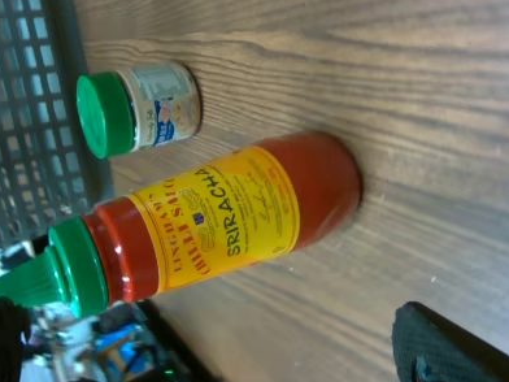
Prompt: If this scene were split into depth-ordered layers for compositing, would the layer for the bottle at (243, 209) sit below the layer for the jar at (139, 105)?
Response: no

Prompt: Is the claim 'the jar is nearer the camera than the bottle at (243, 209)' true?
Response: no

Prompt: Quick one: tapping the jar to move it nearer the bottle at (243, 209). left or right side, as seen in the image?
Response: left

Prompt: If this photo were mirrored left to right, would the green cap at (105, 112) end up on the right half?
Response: yes

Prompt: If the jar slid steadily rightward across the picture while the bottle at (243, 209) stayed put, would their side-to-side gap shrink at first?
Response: yes

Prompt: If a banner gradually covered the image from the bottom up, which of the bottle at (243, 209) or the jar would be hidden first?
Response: the bottle

